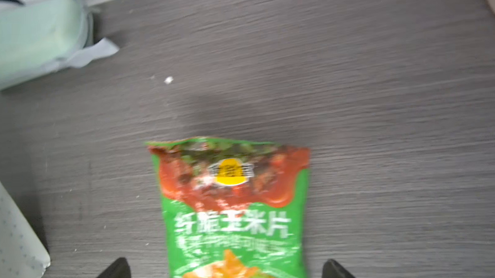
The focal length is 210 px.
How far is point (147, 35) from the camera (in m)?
0.238
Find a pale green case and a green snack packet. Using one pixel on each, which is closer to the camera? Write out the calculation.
Pale green case: pixel (12, 41), depth ≈ 22.6 cm
Green snack packet: pixel (234, 220), depth ≈ 15.9 cm
Comparison: 15.9 < 22.6
Answer: green snack packet
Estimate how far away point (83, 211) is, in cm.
23.2
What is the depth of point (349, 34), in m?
0.192
